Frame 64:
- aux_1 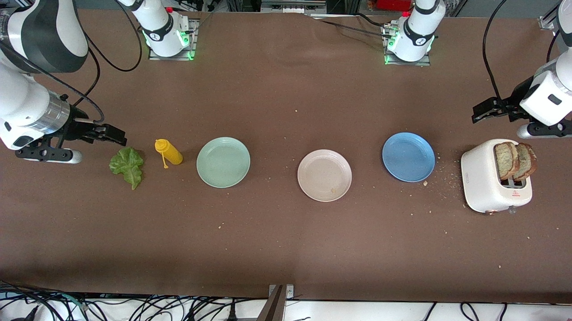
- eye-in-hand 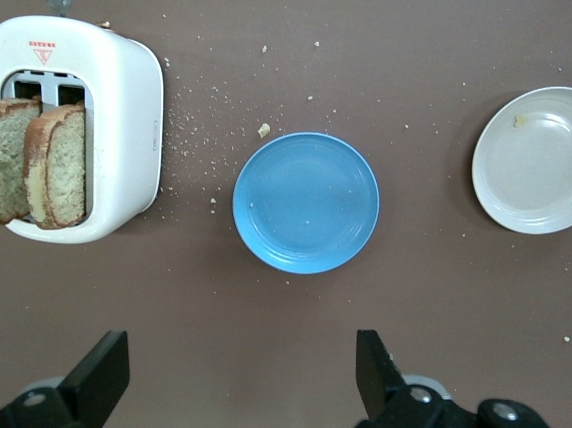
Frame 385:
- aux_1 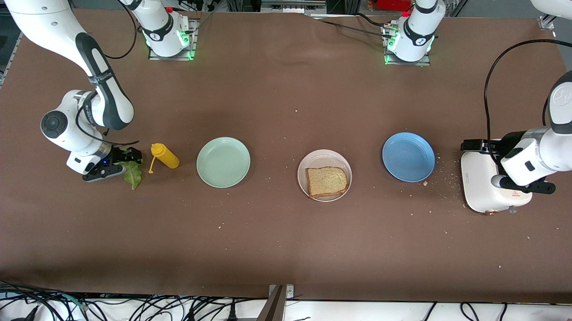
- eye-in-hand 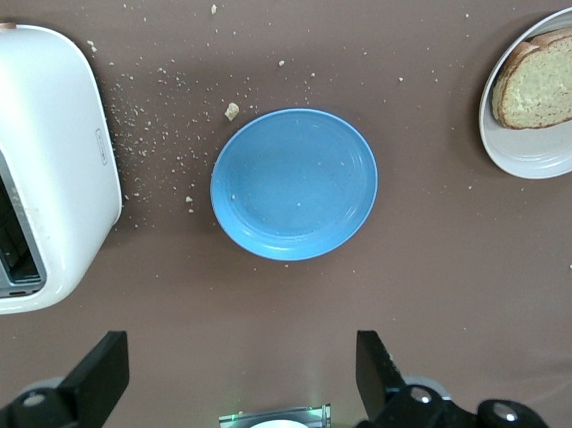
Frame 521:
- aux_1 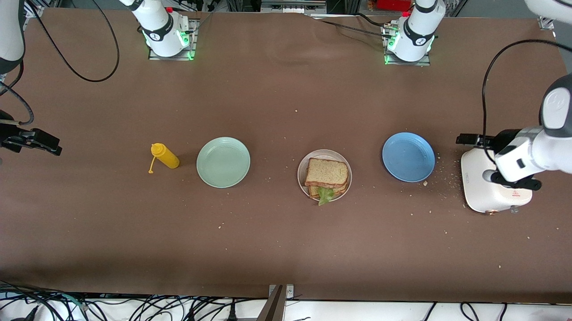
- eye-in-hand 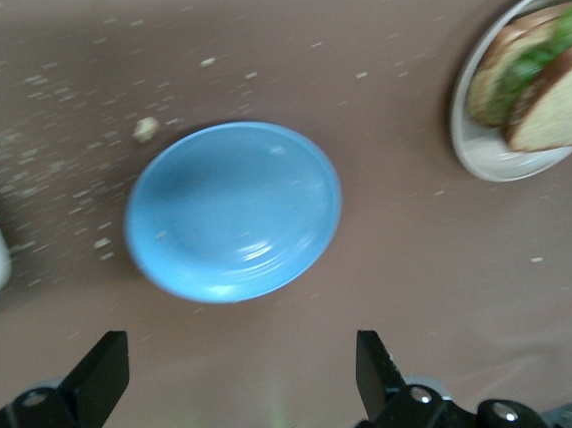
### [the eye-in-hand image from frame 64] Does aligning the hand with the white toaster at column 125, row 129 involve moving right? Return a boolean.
False

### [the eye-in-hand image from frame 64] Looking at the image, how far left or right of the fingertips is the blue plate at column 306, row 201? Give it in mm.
right 63

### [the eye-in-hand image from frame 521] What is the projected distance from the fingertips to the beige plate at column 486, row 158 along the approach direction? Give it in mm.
257

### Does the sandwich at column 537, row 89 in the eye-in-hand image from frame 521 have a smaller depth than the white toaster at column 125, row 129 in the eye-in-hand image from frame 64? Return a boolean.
True

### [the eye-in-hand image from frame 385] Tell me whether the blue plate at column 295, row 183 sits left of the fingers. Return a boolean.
False

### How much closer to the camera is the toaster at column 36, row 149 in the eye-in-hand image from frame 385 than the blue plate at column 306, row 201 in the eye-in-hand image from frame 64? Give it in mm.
262

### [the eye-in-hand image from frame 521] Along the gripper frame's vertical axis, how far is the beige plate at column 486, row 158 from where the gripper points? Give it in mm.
up 77

